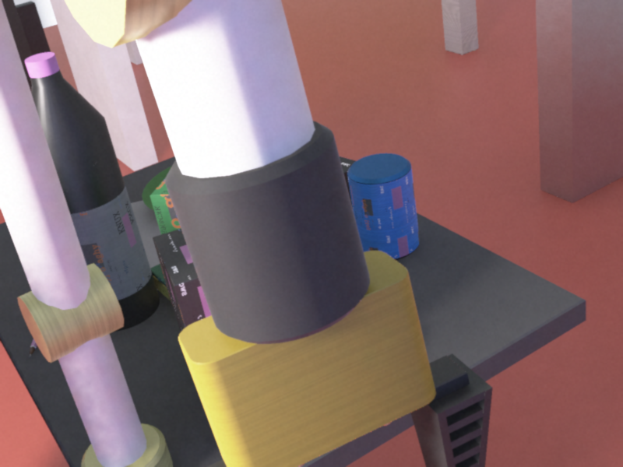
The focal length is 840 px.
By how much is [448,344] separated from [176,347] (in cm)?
29.3

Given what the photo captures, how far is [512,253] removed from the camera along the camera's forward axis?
2.218 meters

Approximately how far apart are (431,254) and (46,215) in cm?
52.0

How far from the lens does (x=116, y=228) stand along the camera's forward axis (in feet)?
2.955

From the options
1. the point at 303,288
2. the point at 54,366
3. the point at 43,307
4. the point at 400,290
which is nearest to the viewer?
the point at 303,288

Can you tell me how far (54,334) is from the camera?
0.622 meters

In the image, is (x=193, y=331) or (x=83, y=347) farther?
(x=83, y=347)

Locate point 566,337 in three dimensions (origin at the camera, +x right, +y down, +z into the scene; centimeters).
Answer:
(57.7, 23.5, 188.8)

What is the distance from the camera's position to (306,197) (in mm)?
242

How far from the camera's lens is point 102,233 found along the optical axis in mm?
893

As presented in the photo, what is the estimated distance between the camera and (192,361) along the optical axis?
263 millimetres

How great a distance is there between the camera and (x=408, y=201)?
0.958 meters

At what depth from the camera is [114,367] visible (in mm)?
676

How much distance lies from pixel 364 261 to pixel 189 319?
43.0 centimetres

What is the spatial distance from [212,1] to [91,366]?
491mm

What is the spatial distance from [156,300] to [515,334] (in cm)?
41.1

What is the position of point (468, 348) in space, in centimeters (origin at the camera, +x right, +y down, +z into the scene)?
(15.5, 11.4, 82.7)

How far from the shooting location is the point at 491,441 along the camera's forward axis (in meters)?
1.651

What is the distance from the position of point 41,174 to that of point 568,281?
1717mm

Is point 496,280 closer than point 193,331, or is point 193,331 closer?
point 193,331

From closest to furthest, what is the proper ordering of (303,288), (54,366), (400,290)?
(303,288)
(400,290)
(54,366)

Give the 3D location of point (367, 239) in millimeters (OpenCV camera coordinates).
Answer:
(65, 7, 980)
